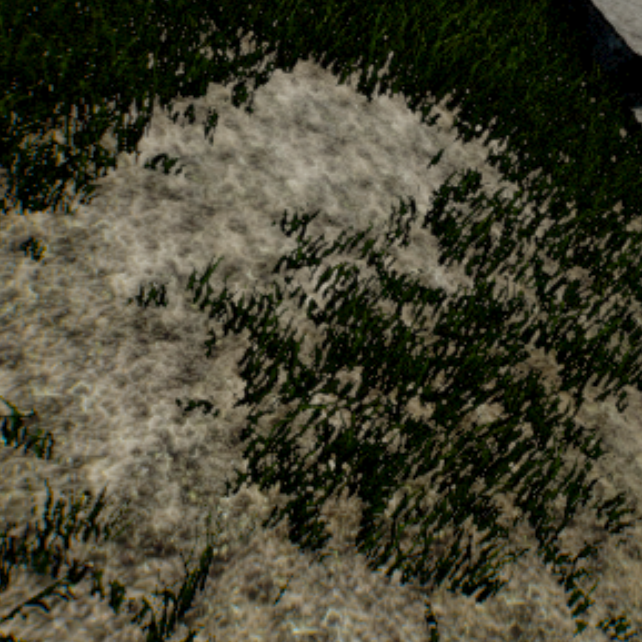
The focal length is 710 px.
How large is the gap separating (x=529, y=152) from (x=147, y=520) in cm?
437

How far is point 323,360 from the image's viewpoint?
13.1 feet

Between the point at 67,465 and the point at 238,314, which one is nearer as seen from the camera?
the point at 67,465

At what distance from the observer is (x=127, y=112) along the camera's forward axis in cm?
427

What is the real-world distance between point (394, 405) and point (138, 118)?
89.7 inches

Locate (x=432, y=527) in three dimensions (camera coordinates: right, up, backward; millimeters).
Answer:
(553, -931, -3582)

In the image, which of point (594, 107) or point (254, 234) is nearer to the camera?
point (254, 234)

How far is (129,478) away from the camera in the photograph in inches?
130

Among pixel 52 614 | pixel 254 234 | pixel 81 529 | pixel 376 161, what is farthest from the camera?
pixel 376 161

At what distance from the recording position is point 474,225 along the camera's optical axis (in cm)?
483

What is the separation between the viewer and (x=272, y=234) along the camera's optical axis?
14.6ft

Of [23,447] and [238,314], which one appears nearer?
[23,447]

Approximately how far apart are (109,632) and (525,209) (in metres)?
4.07

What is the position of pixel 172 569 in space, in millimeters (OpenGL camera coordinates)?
(-511, -885, -3131)

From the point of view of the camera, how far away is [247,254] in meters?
4.28

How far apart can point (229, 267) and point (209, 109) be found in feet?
3.85

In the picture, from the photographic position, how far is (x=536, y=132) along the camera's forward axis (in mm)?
5938

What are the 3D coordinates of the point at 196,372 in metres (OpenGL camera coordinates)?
(-0.55, -0.20, -3.69)

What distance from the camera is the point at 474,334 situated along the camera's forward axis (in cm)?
425

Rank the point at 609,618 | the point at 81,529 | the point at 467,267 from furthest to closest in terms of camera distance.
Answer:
the point at 467,267 → the point at 609,618 → the point at 81,529

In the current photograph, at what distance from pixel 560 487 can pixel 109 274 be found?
8.39 ft

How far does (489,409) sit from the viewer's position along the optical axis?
415 cm

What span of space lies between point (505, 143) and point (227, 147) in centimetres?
277
